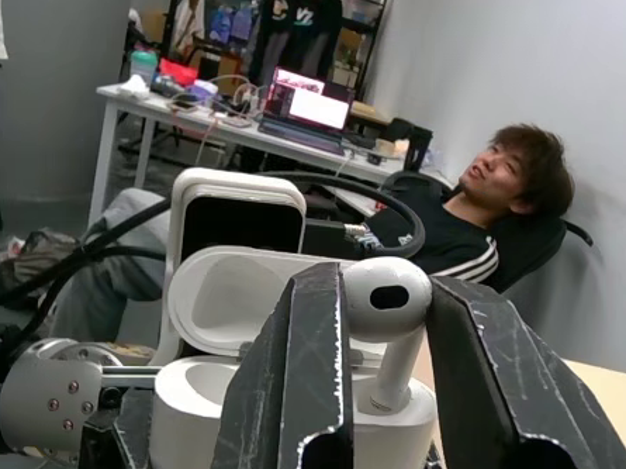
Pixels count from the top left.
Estimate the distance that separates the case @ [207, 416] and the spot at pixel [403, 430].
Answer:
44mm
Along the viewing direction, how far away is the case @ [207, 416]?
Answer:
124mm
I want to know how far the earbuds @ [384, 297] is from the camera.
Answer:
95mm
How far does the camera sit from the spot at pixel [502, 179]?
Answer:
1207mm
